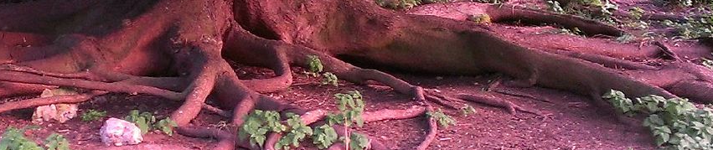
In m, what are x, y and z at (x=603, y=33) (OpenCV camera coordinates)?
(1.45, -0.24, 7.02)

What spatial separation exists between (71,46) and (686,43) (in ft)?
11.6

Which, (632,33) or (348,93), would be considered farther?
(632,33)

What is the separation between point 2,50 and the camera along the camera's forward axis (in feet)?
18.3

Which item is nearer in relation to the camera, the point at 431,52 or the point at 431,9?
the point at 431,52

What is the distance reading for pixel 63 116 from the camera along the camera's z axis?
505 cm

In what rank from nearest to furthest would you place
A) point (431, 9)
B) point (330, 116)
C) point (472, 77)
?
point (330, 116), point (472, 77), point (431, 9)

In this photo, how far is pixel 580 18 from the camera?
715cm

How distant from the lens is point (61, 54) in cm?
554

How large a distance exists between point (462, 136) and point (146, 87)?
4.86ft

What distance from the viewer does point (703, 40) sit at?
6.83 metres

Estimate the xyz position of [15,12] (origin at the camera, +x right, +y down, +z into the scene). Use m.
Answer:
(-1.89, -0.35, 6.25)

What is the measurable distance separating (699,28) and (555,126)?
7.31ft

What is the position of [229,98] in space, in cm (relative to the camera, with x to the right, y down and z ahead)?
(-58, 11, 530)

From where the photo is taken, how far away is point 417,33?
6.28m

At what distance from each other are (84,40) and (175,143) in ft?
4.05

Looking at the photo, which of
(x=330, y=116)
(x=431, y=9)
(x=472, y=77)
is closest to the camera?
(x=330, y=116)

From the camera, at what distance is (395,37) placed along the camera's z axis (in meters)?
6.26

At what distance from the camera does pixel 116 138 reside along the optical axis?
181 inches

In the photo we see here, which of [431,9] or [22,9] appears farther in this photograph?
[431,9]

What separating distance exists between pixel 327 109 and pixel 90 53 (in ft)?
4.10

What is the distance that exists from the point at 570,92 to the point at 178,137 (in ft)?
6.89

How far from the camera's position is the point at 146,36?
5.83 metres
